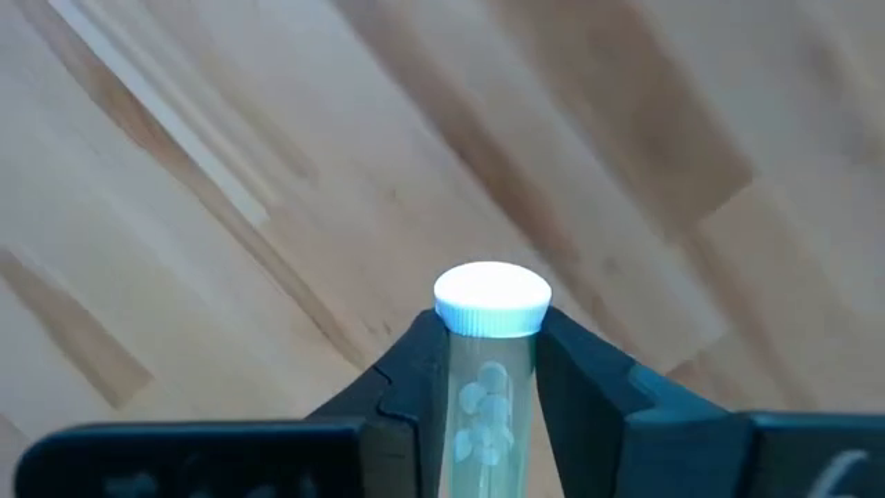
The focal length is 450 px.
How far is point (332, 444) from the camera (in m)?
0.034
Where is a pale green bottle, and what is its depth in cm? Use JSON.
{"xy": [484, 401], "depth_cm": 10.0}
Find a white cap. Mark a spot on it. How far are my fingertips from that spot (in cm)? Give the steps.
Where the fingertips would meet: pixel (494, 325), depth ≈ 10.9 cm
White cap: pixel (492, 300), depth ≈ 9.5 cm
Ahead = object depth - fingertip depth = 9.5 - 10.9 = -1.4 cm
Right of the fingertips ≈ -0.2 cm
Down from the fingertips ≈ -0.8 cm
Total distance = √(ahead² + right² + down²) = √((-1.4)² + (-0.2)² + (-0.8)²) = 1.6 cm
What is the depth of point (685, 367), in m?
0.192
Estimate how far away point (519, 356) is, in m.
0.097
